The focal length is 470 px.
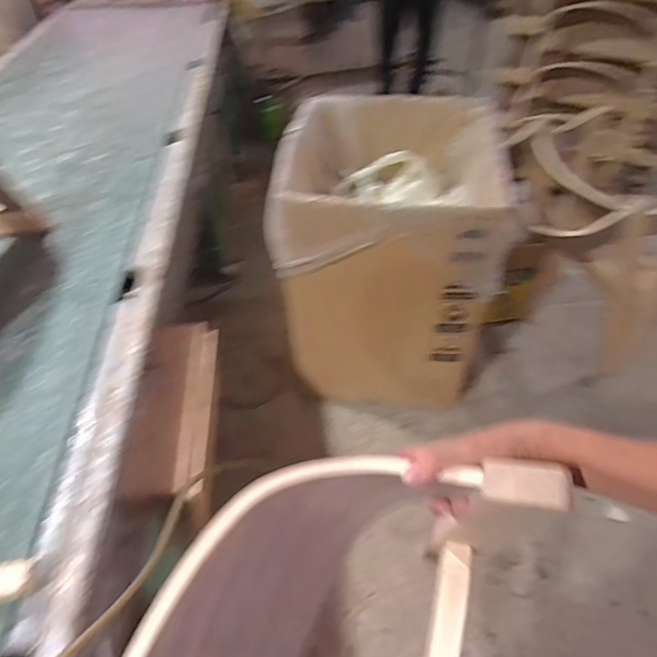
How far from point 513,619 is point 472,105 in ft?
4.339

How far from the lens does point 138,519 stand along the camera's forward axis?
2.734ft

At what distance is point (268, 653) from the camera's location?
0.408 m

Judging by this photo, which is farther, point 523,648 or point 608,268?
point 608,268

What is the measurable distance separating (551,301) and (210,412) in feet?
4.094

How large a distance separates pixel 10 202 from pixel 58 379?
52.0cm

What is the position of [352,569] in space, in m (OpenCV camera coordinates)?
(0.066, 0.652, 1.286)

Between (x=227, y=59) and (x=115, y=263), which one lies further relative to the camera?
(x=227, y=59)

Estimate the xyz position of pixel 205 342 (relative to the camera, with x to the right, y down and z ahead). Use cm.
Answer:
(-27.1, 3.0, 103.9)

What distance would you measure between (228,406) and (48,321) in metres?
0.709

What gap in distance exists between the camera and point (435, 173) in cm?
139.3

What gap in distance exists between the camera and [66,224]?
1.135 metres

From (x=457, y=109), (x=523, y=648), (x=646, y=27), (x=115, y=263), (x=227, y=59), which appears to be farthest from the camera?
(x=227, y=59)

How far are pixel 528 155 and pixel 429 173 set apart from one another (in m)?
0.301

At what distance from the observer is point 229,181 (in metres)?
1.943

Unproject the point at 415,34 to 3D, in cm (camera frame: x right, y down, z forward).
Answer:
(46.1, -155.0, 242.9)

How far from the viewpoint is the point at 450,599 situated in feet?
1.914

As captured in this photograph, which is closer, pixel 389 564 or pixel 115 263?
pixel 115 263

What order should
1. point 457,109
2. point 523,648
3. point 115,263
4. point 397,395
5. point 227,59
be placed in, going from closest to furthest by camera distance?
point 115,263 < point 523,648 < point 457,109 < point 397,395 < point 227,59

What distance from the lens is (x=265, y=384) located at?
4.956ft

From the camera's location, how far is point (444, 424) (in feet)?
4.943

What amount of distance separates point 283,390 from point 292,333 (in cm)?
24.2

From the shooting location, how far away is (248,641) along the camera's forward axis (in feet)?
1.302
